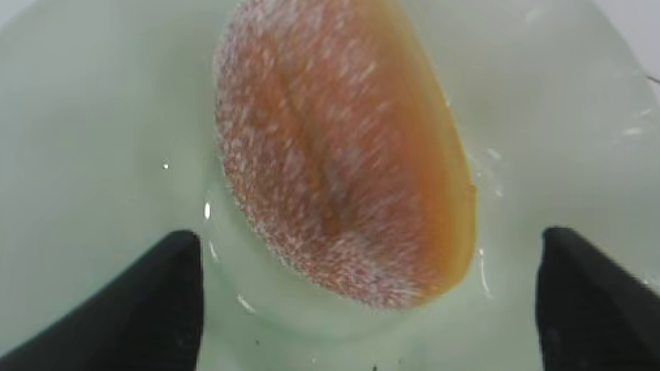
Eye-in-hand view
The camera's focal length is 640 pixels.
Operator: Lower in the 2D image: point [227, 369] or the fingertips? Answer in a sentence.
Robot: In the 2D image, point [227, 369] appears lower than the fingertips.
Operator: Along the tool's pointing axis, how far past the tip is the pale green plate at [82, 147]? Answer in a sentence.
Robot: The gripper's remaining advance to be level with the pale green plate is 3.3 in.
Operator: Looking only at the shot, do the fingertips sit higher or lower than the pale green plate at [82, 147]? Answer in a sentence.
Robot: The fingertips are lower in the shot.
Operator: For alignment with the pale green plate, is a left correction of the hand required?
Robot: yep
